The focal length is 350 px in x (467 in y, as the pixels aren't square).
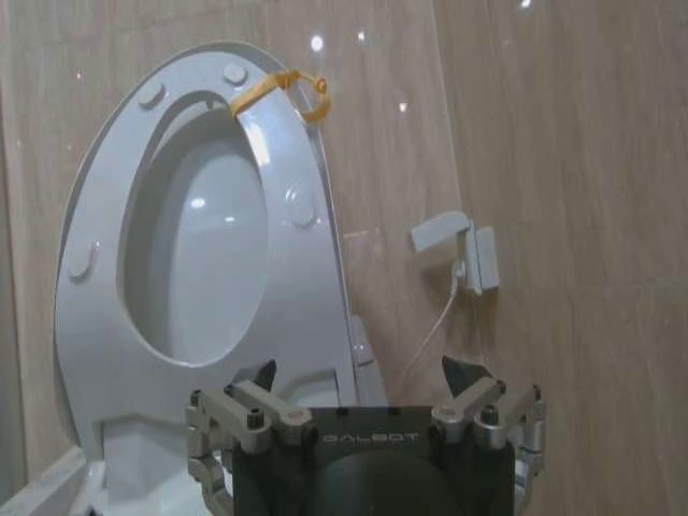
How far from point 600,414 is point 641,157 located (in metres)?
0.234

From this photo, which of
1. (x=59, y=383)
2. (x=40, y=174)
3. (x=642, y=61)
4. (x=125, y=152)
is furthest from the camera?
(x=40, y=174)

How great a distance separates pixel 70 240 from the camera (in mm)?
461

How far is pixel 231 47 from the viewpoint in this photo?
22.92 inches

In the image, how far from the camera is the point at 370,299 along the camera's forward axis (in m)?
0.795

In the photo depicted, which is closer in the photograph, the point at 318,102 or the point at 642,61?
the point at 642,61

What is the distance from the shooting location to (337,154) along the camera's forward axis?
2.688ft

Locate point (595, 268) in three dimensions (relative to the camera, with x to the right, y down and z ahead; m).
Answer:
(0.292, 0.006, 0.406)

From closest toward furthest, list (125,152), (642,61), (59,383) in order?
(642,61), (59,383), (125,152)

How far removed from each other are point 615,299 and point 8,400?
1134 mm

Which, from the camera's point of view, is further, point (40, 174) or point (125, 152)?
point (40, 174)

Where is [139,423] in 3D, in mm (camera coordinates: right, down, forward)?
(-281, 164, 465)

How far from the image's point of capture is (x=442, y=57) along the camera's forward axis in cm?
83.0

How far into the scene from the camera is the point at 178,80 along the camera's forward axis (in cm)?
52.9

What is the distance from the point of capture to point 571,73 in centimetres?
41.7

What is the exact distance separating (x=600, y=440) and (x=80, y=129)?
1112mm

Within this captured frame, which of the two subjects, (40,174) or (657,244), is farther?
(40,174)

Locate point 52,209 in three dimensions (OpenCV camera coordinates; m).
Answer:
(-0.697, -0.092, 0.814)

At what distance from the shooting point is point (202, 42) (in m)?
0.842

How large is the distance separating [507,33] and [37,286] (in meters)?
1.058

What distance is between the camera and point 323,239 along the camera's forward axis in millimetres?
427

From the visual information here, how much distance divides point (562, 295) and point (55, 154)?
42.46 inches

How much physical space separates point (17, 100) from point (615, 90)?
1.185 m
